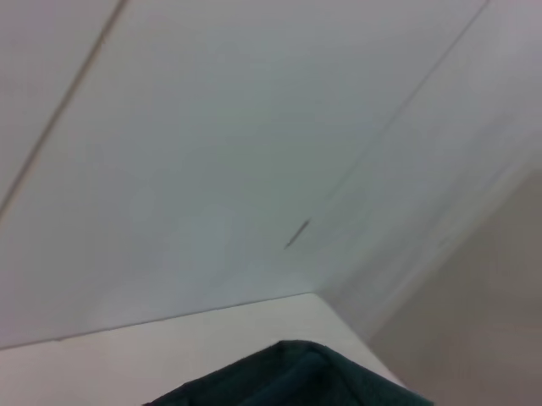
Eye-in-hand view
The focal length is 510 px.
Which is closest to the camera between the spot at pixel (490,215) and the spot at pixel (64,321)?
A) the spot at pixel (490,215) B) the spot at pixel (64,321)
B
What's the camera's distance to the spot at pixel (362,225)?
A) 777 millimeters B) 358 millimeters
A
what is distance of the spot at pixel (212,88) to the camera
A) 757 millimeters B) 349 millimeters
B
